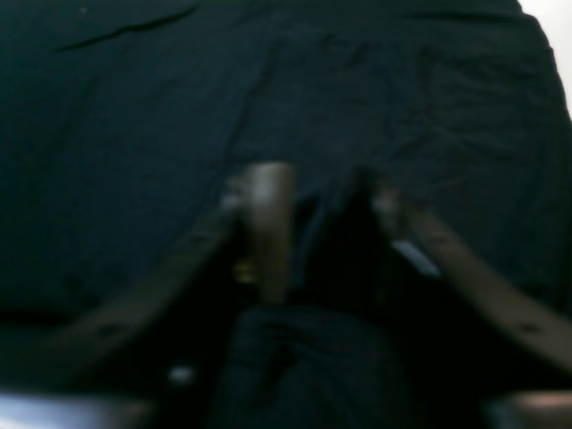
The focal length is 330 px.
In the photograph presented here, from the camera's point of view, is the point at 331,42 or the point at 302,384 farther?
the point at 331,42

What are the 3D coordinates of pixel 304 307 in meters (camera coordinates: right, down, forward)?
(0.010, 0.046, 0.161)

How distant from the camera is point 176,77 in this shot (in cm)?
25.4

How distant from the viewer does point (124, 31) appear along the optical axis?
27.7cm

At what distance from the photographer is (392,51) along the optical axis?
0.233 meters

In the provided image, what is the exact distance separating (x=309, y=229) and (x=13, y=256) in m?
0.194

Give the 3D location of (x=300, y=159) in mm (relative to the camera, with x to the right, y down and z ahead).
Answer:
(10, -37, 217)

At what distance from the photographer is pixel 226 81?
0.807 ft

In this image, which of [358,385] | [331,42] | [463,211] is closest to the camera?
[358,385]

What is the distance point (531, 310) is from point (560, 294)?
155mm

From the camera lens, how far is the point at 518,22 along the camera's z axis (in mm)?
225

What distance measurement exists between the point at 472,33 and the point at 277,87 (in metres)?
0.150

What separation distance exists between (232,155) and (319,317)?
12.4 cm

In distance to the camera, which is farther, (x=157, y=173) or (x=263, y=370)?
(x=157, y=173)

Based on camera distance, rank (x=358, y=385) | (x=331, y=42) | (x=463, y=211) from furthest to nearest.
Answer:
(x=331, y=42), (x=463, y=211), (x=358, y=385)

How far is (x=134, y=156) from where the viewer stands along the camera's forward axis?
0.779ft

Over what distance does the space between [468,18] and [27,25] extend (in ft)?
1.172

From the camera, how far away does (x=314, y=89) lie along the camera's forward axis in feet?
0.764

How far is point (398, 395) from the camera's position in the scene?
142mm

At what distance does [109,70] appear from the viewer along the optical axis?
26.5cm

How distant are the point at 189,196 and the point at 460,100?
19.3 cm

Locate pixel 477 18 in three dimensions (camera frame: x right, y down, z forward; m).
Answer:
(0.145, -0.149, 0.231)

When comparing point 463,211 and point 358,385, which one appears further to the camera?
point 463,211
